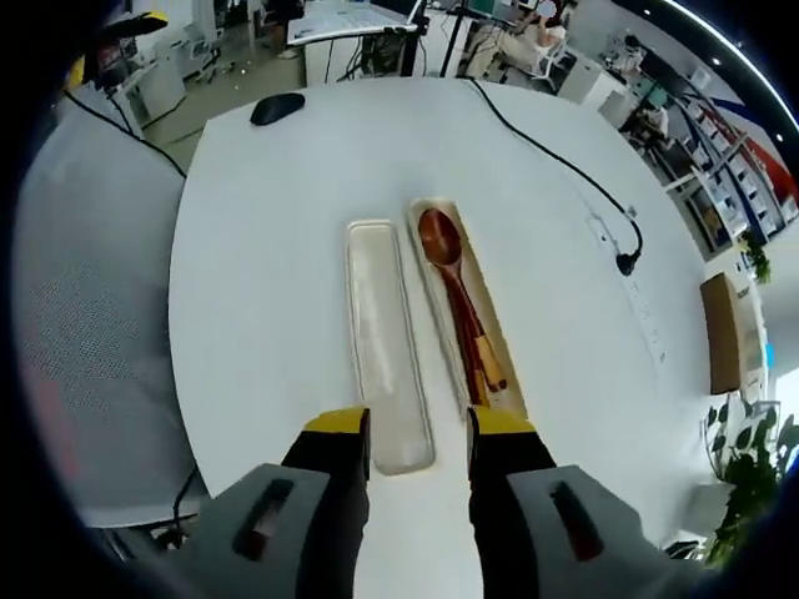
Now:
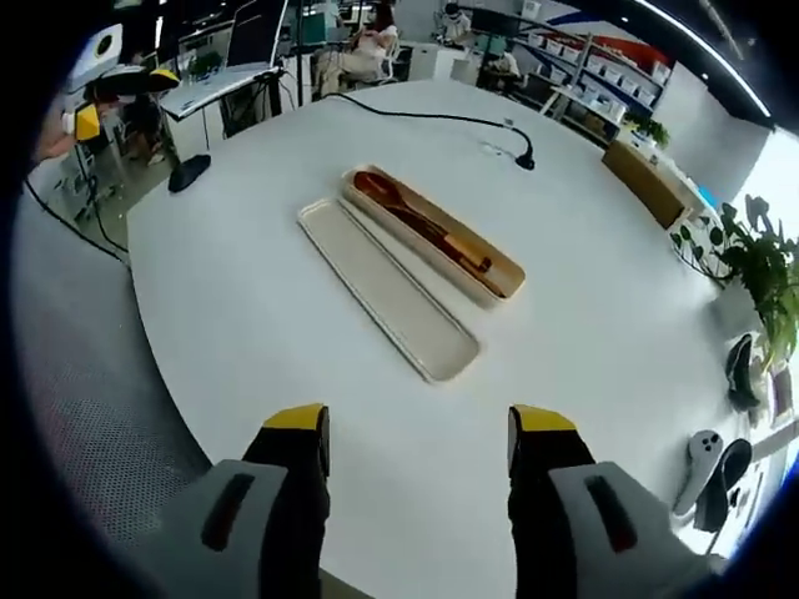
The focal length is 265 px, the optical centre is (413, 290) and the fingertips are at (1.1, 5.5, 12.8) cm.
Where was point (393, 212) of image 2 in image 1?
[442, 278]
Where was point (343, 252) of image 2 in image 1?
[366, 301]
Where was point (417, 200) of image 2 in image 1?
[474, 275]
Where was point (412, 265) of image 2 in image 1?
[423, 340]
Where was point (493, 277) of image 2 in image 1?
[494, 402]
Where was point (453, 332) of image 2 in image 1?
[420, 436]
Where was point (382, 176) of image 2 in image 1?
[453, 224]
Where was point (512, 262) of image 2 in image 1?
[522, 398]
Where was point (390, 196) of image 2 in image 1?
[448, 256]
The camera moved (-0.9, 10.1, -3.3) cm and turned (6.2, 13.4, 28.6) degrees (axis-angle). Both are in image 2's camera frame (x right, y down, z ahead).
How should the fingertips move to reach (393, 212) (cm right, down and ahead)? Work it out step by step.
Match in image 1: (442, 278)
Lens distortion: small
Without the rotation = (442, 278) rotated by (-6.2, -13.4, -28.6) degrees = (380, 308)
Parallax in y = 308 − 212 = 96 px
Pixels from centre = 308 − 290 = 18 px
Depth = (focal length × move down − pixels from centre × move ahead) / parallax = (265 × 10.1 − 18 × (-3.3)) / 96 = (2676.5 − (-59.4)) / 96 = 2735.9 / 96 = 28.5 cm
Right of the camera ≈ -2.2 cm
Down from the camera ≈ -8.7 cm
From the fingertips = (right, down, depth) − fingertips = (-2.2, -8.7, 28.5) − (1.1, 5.5, 12.8) = (-3.3, -14.2, 15.7) cm
Would closing now pinch that exact spot? no
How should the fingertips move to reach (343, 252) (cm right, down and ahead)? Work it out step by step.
Match in image 1: (366, 301)
Lens distortion: small
Without the rotation = (366, 301) rotated by (-6.2, -13.4, -28.6) degrees = (319, 370)
Parallax in y = 370 − 252 = 118 px
Pixels from centre = 370 − 290 = 80 px
Depth = (focal length × move down − pixels from centre × move ahead) / parallax = (265 × 10.1 − 80 × (-3.3)) / 118 = (2676.5 − (-264)) / 118 = 2940.5 / 118 = 24.9 cm
Right of the camera ≈ -6.8 cm
Down from the camera ≈ -3.7 cm
From the fingertips = (right, down, depth) − fingertips = (-6.8, -3.7, 24.9) − (1.1, 5.5, 12.8) = (-7.9, -9.2, 12.1) cm
Would closing now pinch that exact spot? no
